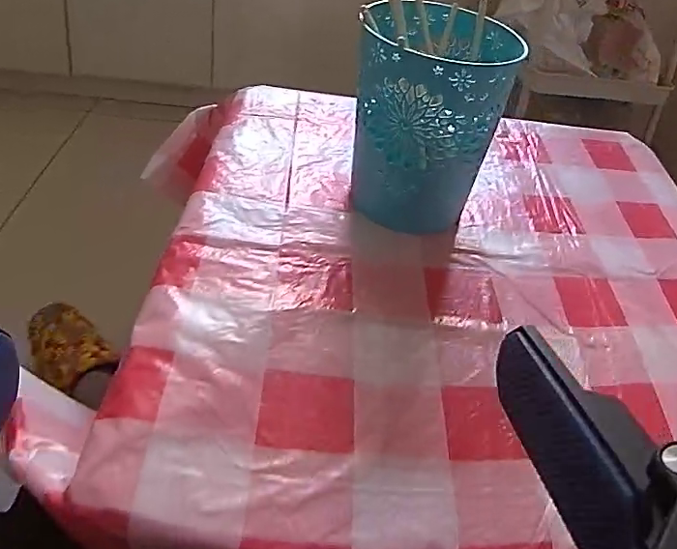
- What distance separates the surface at <283, 387> from the camera in cm?
= 35.7
- Find the real distance, not the image one, between the perforated turquoise plastic bucket at <427, 127> and the red-and-white checked tablecloth at <355, 407>. Report lengths in cm.
= 20.0
- Report the point-to-point distance between the surface at <71, 26> and the surface at <315, 135>. Report lengths in cm.
= 100.9
- How much greater is the camera distance to the perforated turquoise plastic bucket at <427, 127> than to the surface at <420, 497> in cm?
= 10.0
- Estimate how far from the lens the red-and-white checked tablecloth at <355, 407> is. Report lengths in cm.
= 35.5
